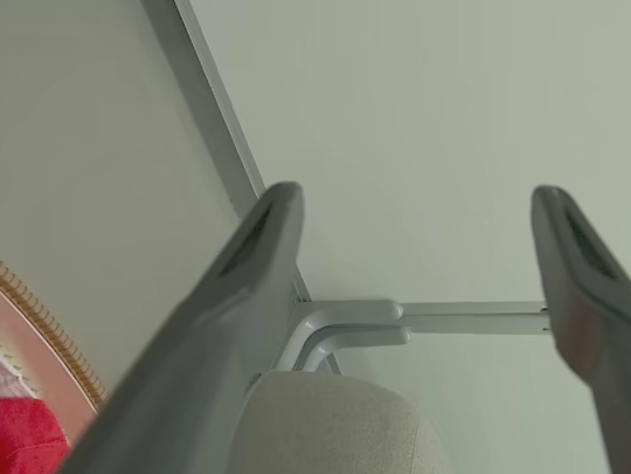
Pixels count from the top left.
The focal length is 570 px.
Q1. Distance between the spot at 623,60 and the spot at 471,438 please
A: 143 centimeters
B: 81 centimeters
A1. B

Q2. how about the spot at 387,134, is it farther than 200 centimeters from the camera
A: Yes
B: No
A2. B

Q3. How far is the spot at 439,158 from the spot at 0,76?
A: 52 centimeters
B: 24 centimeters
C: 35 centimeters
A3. A

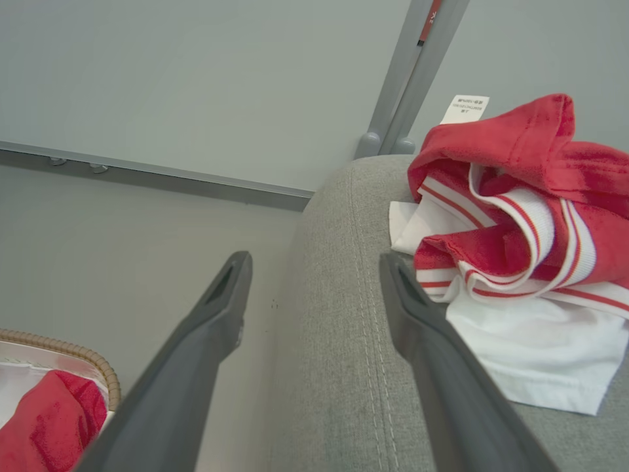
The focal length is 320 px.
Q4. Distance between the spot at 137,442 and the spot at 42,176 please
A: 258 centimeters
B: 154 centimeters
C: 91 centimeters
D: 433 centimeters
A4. C

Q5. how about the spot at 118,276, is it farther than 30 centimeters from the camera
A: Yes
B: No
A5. A

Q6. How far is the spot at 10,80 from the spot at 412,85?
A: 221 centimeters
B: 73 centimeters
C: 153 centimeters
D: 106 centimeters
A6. B

